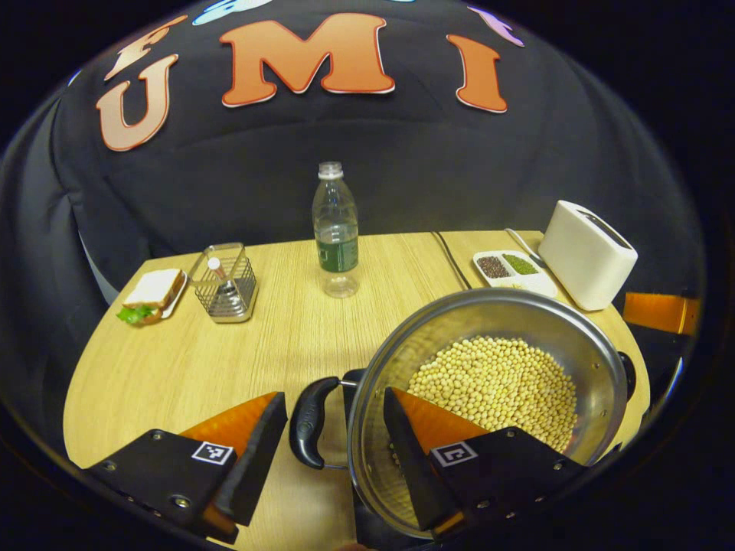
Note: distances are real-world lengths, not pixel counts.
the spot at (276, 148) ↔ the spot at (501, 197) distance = 0.56 m
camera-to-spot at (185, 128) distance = 0.31 m
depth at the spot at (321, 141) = 0.42 m
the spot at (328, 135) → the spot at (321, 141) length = 0.02 m
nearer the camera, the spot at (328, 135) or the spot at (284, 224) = the spot at (328, 135)
